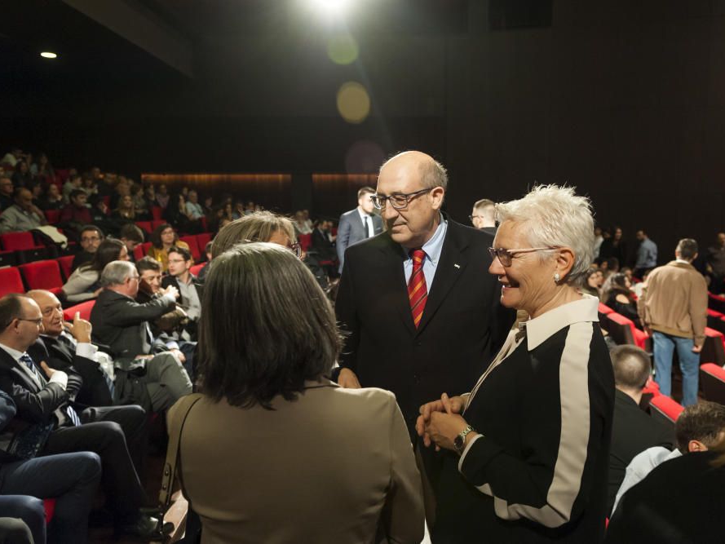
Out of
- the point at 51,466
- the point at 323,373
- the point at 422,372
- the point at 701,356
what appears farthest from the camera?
the point at 701,356

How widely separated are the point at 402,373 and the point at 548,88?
10.4m

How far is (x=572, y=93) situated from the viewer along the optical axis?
10.9m

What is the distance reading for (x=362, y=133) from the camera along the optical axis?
11.7 m

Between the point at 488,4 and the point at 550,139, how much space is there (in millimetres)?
2832

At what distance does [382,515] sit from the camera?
105 centimetres

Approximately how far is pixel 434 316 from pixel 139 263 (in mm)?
2716

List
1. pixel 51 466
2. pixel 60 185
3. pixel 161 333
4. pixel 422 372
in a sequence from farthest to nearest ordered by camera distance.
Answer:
pixel 60 185 > pixel 161 333 > pixel 51 466 > pixel 422 372

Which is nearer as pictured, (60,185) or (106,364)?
(106,364)

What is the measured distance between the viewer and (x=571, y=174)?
11152 millimetres

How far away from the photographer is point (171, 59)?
9.66 m

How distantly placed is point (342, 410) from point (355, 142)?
11292 mm

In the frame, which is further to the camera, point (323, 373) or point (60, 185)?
point (60, 185)

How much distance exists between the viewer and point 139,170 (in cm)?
1227

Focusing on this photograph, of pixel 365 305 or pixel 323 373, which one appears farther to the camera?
pixel 365 305

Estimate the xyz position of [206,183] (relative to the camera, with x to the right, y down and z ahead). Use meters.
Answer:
(-3.63, -2.08, 13.32)

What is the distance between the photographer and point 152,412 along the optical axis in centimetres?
324

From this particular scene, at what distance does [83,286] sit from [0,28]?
444cm

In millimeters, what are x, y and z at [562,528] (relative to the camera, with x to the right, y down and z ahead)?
(400, 512, 1120)

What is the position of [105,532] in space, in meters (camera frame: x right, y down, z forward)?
(-1.20, 1.22, 2.67)

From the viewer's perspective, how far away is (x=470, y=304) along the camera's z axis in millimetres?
1829

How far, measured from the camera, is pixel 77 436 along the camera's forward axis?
8.37ft

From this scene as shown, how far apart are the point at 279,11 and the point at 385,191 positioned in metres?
9.87
